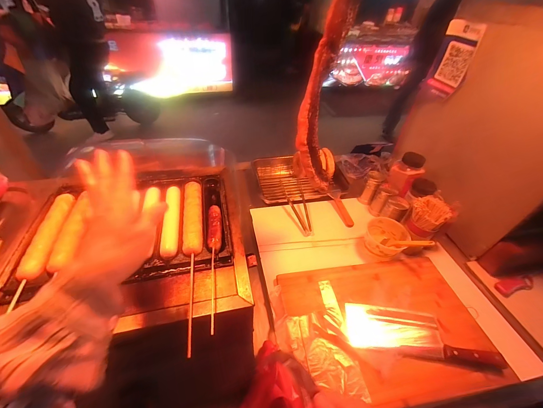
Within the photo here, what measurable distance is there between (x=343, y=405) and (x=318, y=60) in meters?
0.492

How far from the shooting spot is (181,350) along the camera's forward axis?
50.6cm

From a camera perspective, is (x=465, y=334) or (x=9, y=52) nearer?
(x=465, y=334)

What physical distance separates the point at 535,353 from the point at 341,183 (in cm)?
65.3

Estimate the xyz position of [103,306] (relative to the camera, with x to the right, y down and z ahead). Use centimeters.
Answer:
(-14.7, 9.0, 21.3)

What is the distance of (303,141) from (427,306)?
49.5 cm

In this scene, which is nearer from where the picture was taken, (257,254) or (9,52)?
(257,254)

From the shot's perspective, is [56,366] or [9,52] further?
[9,52]

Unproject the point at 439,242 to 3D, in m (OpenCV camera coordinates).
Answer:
(0.534, 0.121, 0.775)

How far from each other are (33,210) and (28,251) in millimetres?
123

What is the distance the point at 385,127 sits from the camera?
2474 mm

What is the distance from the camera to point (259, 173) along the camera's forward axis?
977 mm

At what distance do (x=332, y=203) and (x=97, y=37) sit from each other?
8.323ft

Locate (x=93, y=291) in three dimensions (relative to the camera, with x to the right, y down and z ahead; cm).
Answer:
(-15.2, 7.4, 20.8)

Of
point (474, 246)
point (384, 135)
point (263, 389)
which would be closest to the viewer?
point (263, 389)

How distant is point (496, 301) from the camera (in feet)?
2.033

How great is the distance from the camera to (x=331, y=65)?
1.327 feet

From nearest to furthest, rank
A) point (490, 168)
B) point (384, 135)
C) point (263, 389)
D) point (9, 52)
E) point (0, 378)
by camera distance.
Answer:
point (0, 378) → point (263, 389) → point (490, 168) → point (9, 52) → point (384, 135)

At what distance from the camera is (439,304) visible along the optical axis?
0.595 m

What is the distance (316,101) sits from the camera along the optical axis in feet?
1.480

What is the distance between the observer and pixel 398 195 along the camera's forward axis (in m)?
0.757

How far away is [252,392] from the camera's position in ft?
1.469

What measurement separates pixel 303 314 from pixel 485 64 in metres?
0.741
